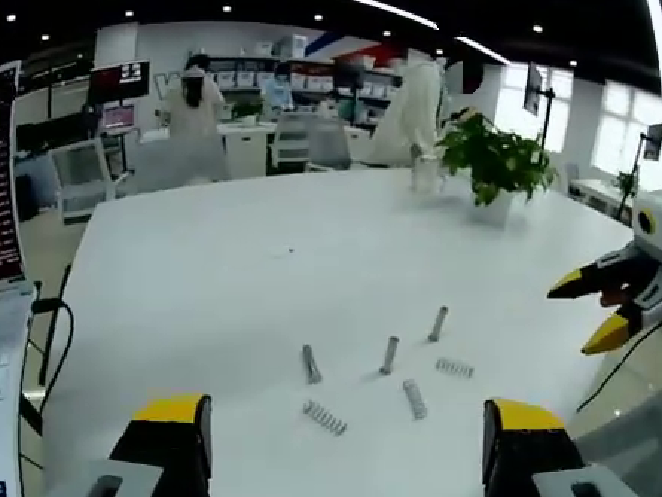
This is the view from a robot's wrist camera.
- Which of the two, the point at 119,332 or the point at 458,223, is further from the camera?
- the point at 458,223
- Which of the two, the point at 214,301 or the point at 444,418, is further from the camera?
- the point at 214,301
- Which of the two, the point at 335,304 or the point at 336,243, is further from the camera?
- the point at 336,243
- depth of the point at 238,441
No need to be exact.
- about 0.28m
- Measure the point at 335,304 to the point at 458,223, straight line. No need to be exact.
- about 0.57m
